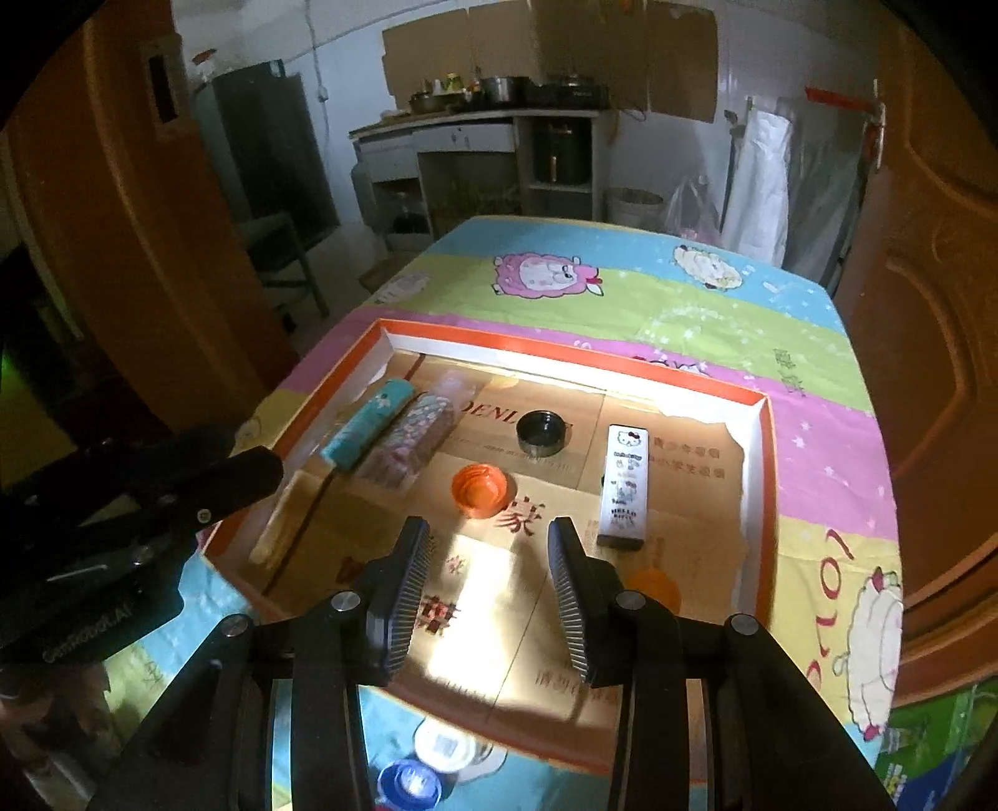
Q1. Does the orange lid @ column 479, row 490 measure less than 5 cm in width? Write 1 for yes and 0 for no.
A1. 1

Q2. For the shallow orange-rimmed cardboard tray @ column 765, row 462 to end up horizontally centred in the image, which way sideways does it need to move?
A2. left

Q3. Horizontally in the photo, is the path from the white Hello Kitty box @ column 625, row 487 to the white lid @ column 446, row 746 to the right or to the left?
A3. left

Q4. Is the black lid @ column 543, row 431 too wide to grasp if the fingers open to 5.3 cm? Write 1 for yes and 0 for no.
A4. 0

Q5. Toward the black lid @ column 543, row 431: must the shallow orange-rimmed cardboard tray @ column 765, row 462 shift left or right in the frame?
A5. left

